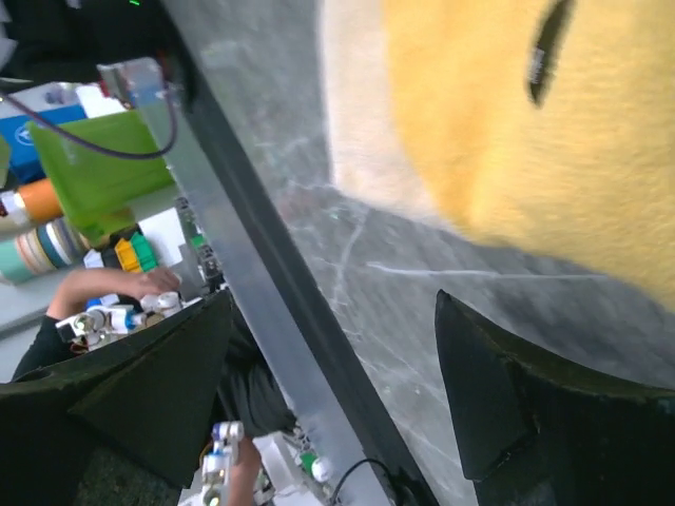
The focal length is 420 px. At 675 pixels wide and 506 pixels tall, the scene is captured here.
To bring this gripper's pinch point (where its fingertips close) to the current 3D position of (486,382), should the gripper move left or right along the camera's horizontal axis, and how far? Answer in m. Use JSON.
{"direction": "right", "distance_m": 0.037}

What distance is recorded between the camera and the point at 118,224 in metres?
1.226

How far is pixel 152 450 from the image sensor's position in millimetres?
90

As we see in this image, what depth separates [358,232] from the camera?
0.232 meters

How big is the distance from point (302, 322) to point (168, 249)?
206.7 cm

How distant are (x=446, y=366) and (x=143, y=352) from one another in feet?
0.288

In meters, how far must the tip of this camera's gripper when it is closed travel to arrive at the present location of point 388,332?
0.111

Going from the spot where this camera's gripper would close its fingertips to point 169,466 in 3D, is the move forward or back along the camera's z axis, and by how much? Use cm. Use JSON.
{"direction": "back", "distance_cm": 5.1}

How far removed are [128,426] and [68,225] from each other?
2.735 metres

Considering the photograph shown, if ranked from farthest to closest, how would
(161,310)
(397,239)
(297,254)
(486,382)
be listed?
(161,310) → (297,254) → (397,239) → (486,382)

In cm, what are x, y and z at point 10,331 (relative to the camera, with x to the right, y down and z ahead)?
(-185.0, 44.4, 225.7)

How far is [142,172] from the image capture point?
111.8 centimetres

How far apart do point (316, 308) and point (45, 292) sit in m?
2.631

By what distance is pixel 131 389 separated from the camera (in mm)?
81

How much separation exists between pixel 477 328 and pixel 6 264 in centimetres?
283.1

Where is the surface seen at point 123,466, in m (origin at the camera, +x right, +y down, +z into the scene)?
(-0.043, 0.042, 0.079)

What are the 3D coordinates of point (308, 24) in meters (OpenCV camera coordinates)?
(-0.017, -0.103, 0.187)

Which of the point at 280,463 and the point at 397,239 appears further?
the point at 280,463

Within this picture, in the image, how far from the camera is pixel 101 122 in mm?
1095

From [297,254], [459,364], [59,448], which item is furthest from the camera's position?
[297,254]

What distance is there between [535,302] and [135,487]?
4.81 inches

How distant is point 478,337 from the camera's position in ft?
0.329

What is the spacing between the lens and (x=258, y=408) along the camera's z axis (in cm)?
99.6

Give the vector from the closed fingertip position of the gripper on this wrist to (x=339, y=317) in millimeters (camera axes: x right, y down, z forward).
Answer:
(0, 33, 173)

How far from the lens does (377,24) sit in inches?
4.70

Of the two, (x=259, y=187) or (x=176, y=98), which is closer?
(x=259, y=187)

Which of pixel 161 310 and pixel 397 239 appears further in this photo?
pixel 161 310
